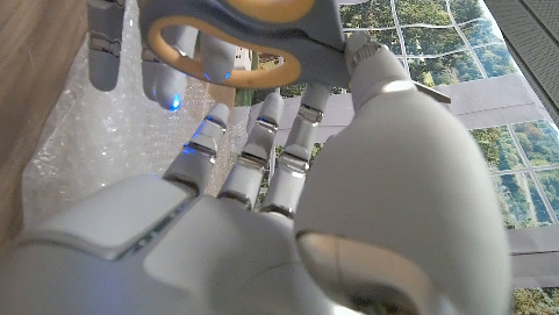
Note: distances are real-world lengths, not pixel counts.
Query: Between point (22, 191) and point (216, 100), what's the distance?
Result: 45.4 centimetres.
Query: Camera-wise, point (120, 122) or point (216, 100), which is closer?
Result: Point (120, 122).
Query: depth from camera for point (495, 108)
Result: 58.2 centimetres.
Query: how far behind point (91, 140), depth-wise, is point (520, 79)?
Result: 33.9 centimetres.
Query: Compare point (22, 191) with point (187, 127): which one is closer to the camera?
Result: Point (22, 191).
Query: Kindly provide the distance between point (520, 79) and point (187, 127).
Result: 81.0 centimetres.
